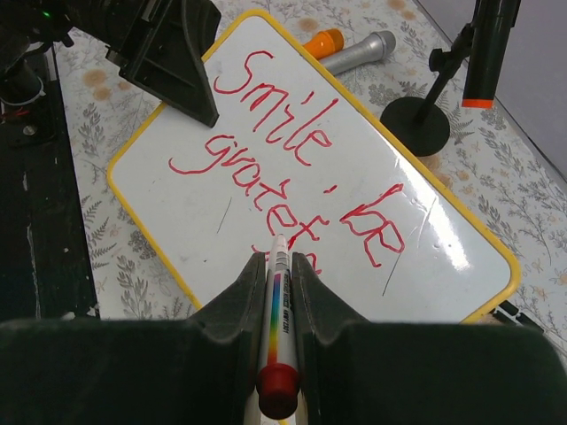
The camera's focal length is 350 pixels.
The distance of the white marker at pixel (281, 305) from the board at pixel (178, 204) is about 0.217 m.
The distance of pixel (355, 267) from pixel (18, 167) is about 0.528 m.
The distance of pixel (123, 158) from pixel (126, 236) is about 0.189 m.
The distance of pixel (210, 74) from pixel (42, 54) is about 0.491 m.
In this photo, of pixel (336, 249) and the white marker at pixel (281, 305), the one closer to the camera is the white marker at pixel (281, 305).
The board at pixel (178, 204) sits 0.300 m from the camera.
In the depth comparison of pixel (42, 54) and pixel (355, 267), the closer one is pixel (355, 267).
Comparing pixel (123, 158) with pixel (18, 167), the object at greater depth is pixel (18, 167).
